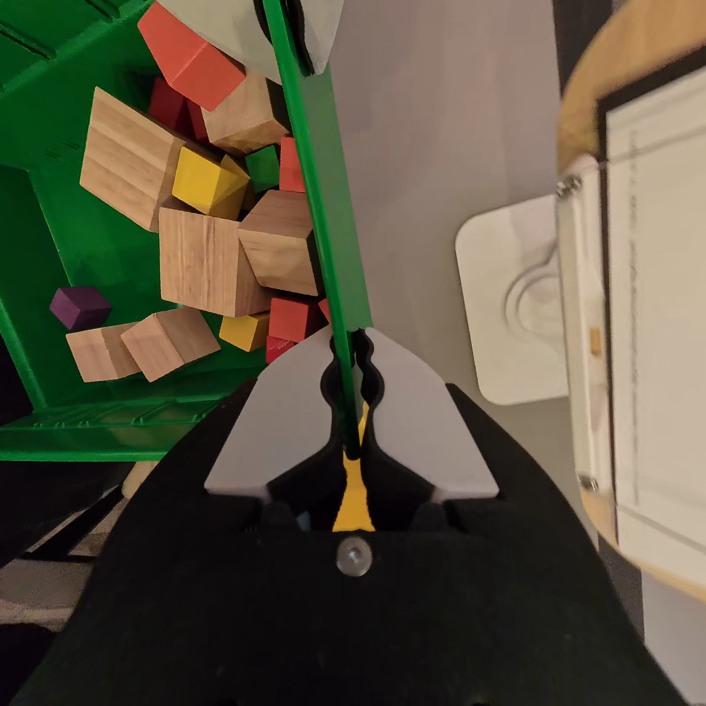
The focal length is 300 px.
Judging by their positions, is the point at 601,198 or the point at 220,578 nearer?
the point at 220,578

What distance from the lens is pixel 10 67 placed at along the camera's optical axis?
153 mm

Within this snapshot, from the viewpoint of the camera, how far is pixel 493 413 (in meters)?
0.380

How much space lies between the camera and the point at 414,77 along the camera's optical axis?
1.010 ft

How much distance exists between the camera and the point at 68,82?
0.164 meters

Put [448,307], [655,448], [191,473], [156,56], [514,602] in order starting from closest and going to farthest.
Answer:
[514,602] < [191,473] < [156,56] < [655,448] < [448,307]

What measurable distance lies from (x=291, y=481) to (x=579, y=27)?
0.455 meters

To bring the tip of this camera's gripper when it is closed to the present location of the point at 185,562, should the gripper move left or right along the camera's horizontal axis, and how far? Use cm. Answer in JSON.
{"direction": "left", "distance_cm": 2.8}

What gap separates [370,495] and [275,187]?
12.65 inches

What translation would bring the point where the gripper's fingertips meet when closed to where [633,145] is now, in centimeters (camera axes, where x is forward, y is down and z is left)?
(0.5, -9.5, -14.1)

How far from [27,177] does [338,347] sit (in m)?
0.293

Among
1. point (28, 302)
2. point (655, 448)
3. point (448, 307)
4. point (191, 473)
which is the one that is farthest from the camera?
point (448, 307)

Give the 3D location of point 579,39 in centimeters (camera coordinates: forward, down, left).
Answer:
(28.0, -29.6, -21.4)

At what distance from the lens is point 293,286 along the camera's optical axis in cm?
16.7

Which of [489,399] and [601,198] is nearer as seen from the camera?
[601,198]

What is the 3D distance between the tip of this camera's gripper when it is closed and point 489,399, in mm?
294

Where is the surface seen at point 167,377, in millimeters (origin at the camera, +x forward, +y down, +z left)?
(236, 19, 148)

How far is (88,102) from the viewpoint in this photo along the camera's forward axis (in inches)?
6.91

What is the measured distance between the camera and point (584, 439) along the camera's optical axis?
0.193m

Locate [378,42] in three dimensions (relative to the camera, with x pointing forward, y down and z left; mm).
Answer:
(306, -321, -26)

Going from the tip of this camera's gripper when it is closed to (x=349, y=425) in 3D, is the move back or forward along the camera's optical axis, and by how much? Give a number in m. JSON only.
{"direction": "back", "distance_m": 0.025}

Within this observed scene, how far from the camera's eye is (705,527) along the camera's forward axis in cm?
17.2

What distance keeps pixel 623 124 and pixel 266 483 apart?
0.229m

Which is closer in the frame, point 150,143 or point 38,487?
point 150,143

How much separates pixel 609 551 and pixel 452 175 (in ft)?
1.723

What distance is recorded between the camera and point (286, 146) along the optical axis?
15.4cm

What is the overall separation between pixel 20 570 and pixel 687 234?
89.4cm
